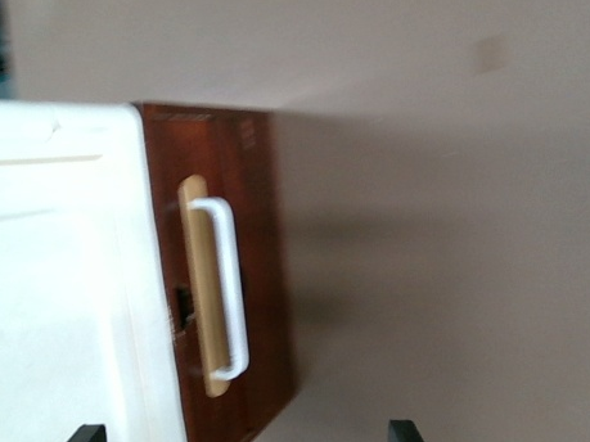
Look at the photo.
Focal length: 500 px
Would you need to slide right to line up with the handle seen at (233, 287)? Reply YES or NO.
NO.
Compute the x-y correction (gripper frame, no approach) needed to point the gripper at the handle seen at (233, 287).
Left 2.9 centimetres, down 2.9 centimetres.
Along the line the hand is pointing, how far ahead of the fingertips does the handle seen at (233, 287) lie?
28.3 centimetres.
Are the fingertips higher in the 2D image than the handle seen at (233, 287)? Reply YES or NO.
NO.
